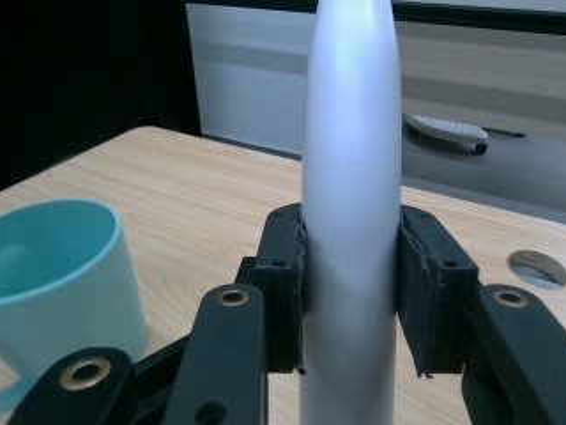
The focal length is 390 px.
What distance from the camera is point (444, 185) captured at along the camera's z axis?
150.8 centimetres

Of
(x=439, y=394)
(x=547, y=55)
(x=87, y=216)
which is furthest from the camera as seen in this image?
(x=547, y=55)

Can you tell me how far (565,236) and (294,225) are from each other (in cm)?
38.8

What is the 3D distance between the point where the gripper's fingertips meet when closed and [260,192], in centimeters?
33.2

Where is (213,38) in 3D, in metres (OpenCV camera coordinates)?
(-0.231, -0.584, 1.306)

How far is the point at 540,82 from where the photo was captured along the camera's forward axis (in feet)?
3.462

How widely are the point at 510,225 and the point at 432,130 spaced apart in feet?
4.946

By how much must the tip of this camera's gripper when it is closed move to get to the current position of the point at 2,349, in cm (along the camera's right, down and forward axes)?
(-17.0, 6.8, 10.9)

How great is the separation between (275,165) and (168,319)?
0.821ft

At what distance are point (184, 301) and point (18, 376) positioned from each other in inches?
4.33

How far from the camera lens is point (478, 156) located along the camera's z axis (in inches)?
66.64

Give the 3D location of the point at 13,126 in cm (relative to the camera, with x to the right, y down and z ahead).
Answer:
(-84.7, -27.1, 128.0)

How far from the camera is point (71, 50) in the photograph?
1307 millimetres

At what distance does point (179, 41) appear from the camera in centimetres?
129.5

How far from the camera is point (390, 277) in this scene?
0.092m

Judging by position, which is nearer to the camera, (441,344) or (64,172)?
(441,344)

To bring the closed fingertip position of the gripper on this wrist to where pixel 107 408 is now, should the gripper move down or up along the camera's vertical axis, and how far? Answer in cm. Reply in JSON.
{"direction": "down", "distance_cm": 1.9}

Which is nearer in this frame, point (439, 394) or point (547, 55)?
point (439, 394)

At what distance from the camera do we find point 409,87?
4.127ft

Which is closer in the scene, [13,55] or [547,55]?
[547,55]

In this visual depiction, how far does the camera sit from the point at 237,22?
1252 millimetres

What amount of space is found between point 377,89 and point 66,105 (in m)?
1.523

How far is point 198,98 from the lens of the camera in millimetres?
1441

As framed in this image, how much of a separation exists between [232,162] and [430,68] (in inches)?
37.84

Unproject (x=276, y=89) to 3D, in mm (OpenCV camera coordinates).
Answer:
(-18, -427, 1342)

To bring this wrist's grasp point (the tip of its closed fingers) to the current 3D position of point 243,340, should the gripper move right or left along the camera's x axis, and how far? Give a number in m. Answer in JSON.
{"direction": "left", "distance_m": 0.024}

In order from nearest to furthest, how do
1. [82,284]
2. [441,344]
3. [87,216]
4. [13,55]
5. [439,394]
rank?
[441,344]
[82,284]
[439,394]
[87,216]
[13,55]
